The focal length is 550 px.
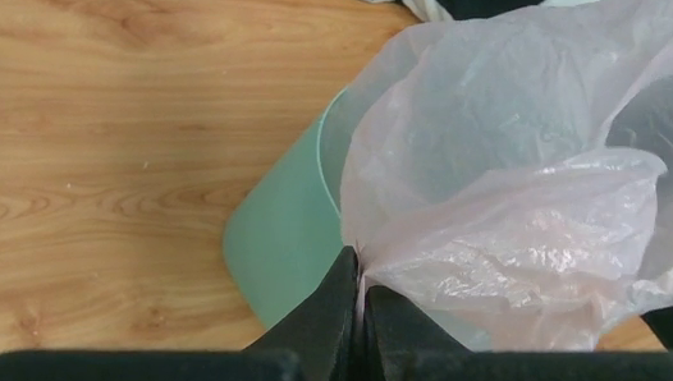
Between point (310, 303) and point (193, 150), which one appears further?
point (193, 150)

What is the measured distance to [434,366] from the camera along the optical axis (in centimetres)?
3.5

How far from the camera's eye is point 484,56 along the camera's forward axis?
0.183 m

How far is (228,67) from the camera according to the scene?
559 mm

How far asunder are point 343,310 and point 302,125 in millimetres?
492

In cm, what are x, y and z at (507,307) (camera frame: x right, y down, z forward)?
(4.0, 2.7, 12.8)

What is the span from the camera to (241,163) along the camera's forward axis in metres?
0.538

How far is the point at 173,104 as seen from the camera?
0.525 m

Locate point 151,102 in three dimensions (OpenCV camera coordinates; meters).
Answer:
(-0.170, -0.081, 0.515)

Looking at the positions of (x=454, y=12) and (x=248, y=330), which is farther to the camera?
(x=454, y=12)

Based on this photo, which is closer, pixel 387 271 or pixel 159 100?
pixel 387 271

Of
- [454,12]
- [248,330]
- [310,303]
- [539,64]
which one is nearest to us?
[310,303]

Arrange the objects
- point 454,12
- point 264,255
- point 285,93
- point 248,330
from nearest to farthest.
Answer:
point 264,255 → point 248,330 → point 285,93 → point 454,12

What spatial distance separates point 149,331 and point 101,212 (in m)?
0.107

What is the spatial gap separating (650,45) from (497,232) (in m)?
0.121

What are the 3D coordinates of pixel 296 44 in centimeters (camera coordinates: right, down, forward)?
(-4.4, -15.9, 60.3)

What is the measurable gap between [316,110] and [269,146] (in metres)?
0.070

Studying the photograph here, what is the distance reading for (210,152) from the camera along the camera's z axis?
528 millimetres

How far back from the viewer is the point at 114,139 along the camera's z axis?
1.616 feet

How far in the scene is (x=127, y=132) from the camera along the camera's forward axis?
1.639 feet

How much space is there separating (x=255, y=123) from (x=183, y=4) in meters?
0.139

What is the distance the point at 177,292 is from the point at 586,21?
1.297 feet

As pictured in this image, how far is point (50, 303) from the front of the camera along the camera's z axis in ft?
1.440
